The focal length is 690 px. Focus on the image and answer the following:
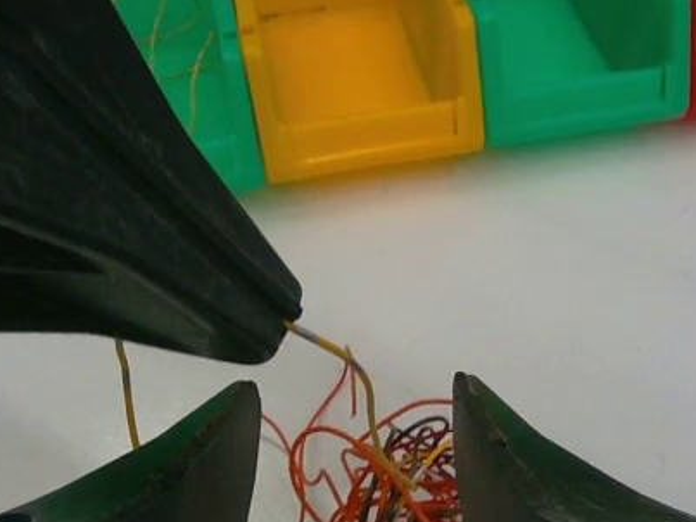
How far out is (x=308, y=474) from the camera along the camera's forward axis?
300mm

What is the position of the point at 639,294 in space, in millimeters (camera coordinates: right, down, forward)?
(151, 17, 346)

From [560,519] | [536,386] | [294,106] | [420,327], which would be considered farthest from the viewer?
[294,106]

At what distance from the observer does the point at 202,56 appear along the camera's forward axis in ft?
1.53

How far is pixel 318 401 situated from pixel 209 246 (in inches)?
9.22

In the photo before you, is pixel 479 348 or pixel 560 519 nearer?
pixel 560 519

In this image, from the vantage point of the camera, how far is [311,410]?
318mm

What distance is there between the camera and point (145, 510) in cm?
7.8

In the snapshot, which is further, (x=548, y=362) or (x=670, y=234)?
(x=670, y=234)

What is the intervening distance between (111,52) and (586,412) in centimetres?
28.5

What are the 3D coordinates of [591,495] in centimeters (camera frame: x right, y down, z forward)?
(3.0, 2.8, 8.0)

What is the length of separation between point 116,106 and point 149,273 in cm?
2.1

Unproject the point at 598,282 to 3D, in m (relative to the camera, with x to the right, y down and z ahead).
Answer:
(0.131, 0.011, 0.352)

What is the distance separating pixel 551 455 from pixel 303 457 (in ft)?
0.73

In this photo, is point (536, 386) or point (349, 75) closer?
point (536, 386)

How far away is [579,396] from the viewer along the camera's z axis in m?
0.32

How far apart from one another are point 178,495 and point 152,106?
48 millimetres

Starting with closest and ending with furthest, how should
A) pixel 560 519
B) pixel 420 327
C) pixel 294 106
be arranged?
1. pixel 560 519
2. pixel 420 327
3. pixel 294 106

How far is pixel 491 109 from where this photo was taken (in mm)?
369

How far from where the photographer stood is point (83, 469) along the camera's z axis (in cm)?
30.7

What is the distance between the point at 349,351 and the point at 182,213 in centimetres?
25.0

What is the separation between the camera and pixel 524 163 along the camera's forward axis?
0.40 meters

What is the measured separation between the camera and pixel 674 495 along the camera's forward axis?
28.5 cm
